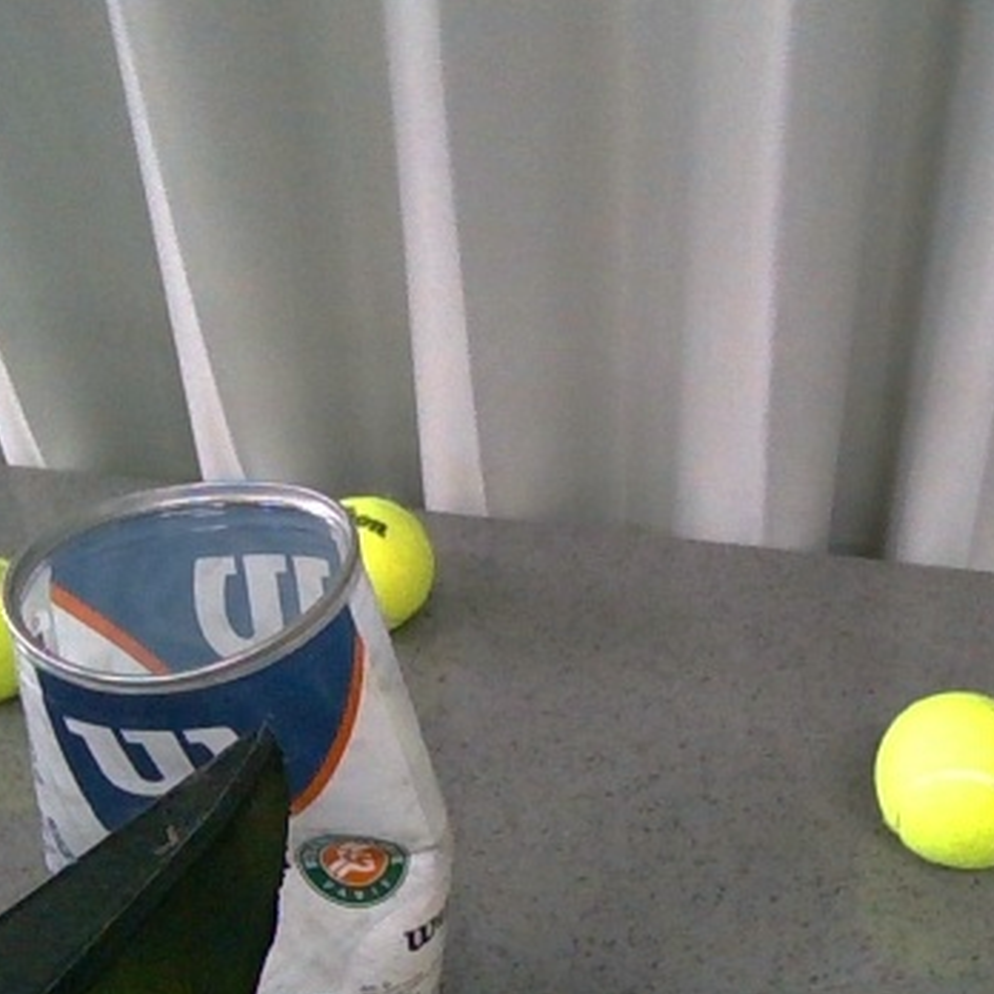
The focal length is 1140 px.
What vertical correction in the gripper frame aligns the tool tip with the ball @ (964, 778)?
down: 228 mm

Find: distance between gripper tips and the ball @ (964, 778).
roughly 350 mm

